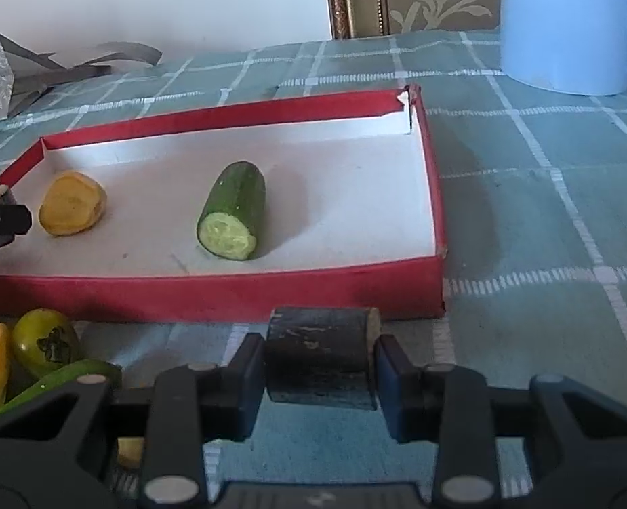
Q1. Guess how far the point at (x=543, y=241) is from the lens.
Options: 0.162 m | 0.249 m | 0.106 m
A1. 0.249 m

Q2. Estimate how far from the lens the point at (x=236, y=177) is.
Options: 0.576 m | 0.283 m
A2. 0.283 m

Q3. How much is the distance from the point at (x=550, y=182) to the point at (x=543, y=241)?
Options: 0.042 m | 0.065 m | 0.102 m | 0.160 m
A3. 0.065 m

